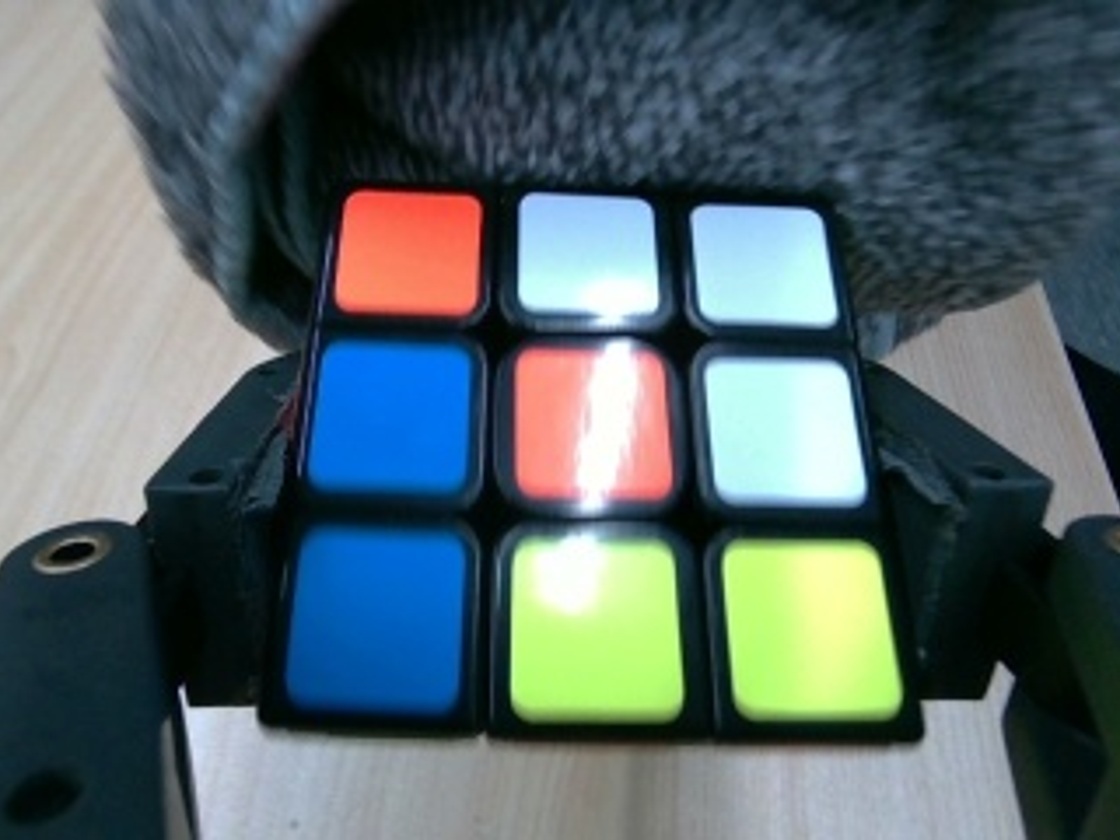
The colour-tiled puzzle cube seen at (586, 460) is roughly 59 mm across.
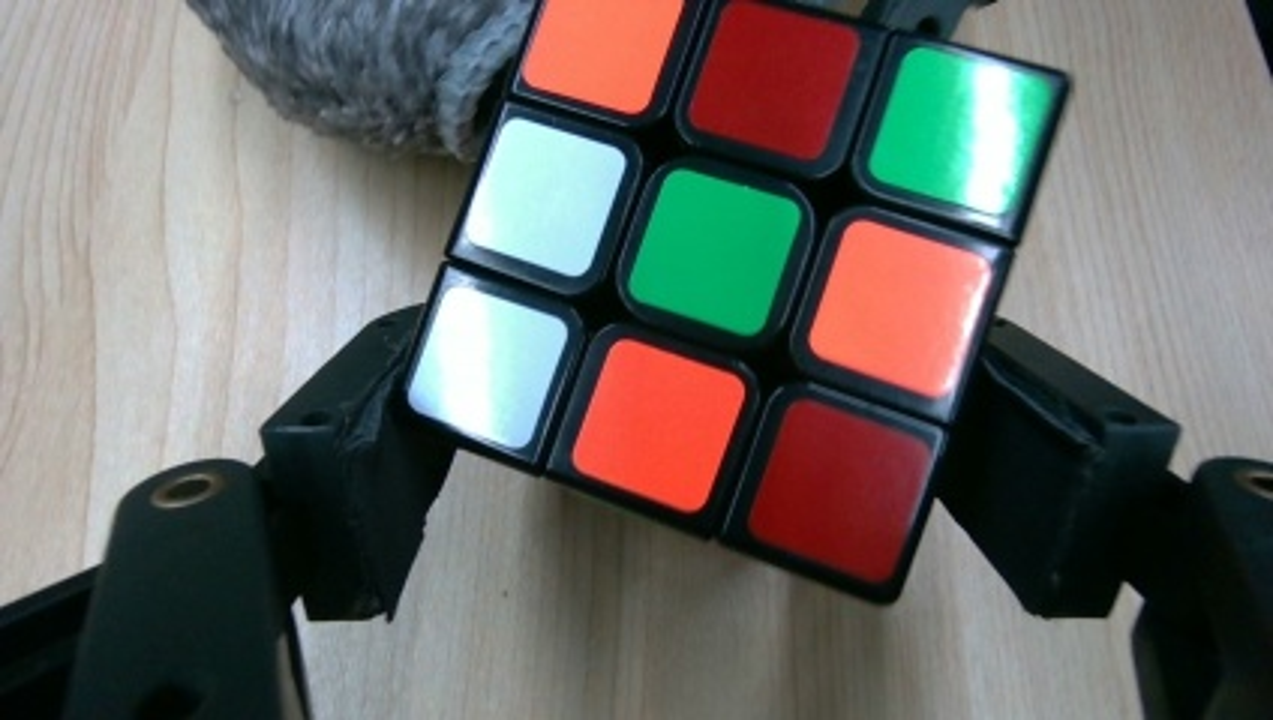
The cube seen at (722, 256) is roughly 16 mm across.
